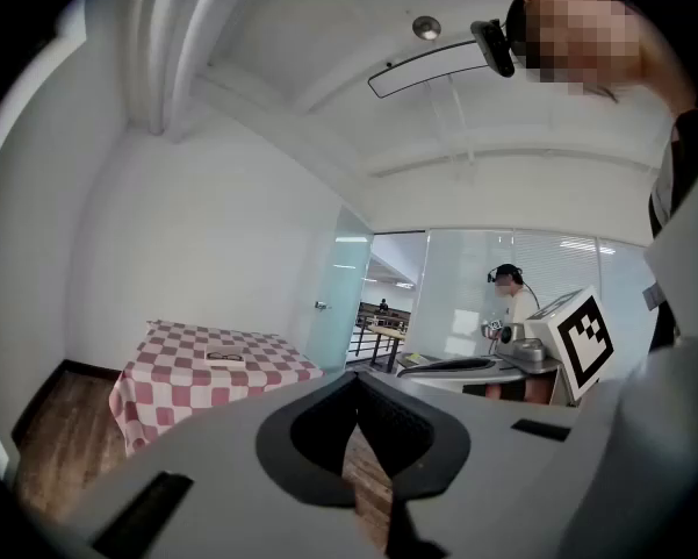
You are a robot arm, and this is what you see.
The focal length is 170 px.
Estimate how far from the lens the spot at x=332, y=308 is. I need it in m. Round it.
2.3 m
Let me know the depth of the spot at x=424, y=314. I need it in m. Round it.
2.1 m
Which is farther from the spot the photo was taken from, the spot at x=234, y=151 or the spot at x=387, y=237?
The spot at x=387, y=237
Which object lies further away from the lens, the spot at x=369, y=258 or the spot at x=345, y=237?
The spot at x=369, y=258
